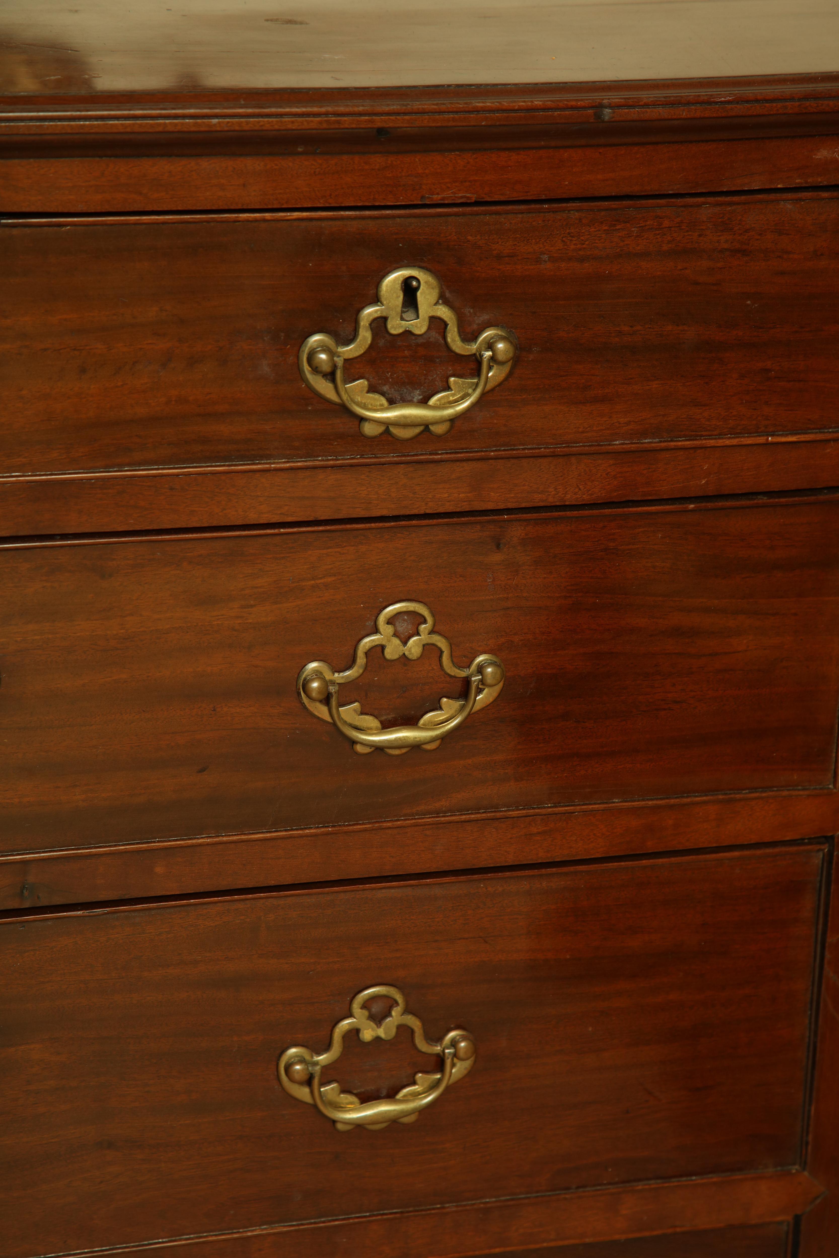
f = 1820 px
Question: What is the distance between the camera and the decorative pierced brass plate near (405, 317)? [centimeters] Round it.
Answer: 84 centimeters

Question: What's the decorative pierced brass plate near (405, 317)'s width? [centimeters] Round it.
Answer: 10 centimeters

